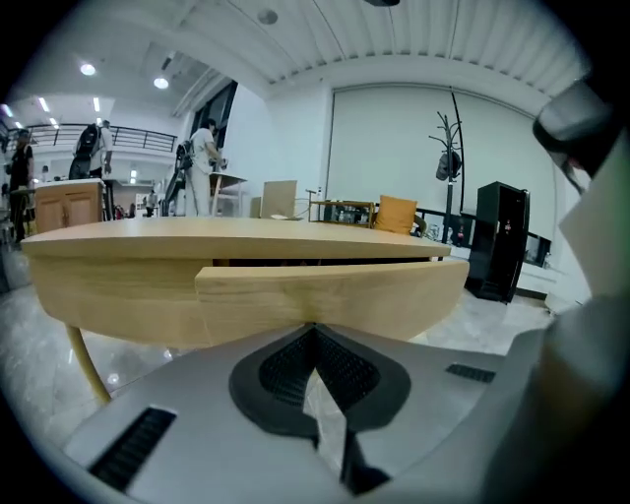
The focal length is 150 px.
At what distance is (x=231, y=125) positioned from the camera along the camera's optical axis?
7.937 ft

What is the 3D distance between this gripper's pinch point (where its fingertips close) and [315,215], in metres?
1.855

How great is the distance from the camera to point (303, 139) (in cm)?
181.9

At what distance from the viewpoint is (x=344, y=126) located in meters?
1.743

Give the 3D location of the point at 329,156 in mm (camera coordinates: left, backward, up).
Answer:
(-208, -1908, 1373)

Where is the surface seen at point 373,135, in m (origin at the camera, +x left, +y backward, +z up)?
(-0.780, -1.607, 1.552)

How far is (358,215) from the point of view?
1963mm

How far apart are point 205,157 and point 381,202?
91.20 inches

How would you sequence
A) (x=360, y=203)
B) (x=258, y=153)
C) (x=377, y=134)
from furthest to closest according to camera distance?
1. (x=258, y=153)
2. (x=377, y=134)
3. (x=360, y=203)

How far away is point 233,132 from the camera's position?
2.409 m

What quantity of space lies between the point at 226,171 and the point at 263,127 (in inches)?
46.73

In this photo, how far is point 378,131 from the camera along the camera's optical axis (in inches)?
61.71

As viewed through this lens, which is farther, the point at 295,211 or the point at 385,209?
the point at 295,211

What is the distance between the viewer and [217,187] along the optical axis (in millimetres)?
1805

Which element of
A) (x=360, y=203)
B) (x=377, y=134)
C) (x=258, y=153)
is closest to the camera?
(x=360, y=203)

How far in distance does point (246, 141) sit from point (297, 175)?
149.0cm

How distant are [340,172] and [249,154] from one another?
171.3 centimetres

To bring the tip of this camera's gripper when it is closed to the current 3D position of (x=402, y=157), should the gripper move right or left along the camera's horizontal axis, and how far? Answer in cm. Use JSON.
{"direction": "right", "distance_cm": 107.8}

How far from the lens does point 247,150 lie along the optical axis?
2.299 meters

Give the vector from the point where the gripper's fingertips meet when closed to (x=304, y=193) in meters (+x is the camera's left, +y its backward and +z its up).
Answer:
(0.144, -1.837, 0.853)

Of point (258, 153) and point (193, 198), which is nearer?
point (193, 198)

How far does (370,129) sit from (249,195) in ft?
7.066

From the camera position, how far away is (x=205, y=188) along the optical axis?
166.0 centimetres

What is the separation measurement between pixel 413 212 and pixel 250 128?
10.021 feet

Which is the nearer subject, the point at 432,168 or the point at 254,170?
the point at 432,168

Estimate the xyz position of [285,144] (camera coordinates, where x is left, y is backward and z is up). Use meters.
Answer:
(0.434, -1.948, 1.634)
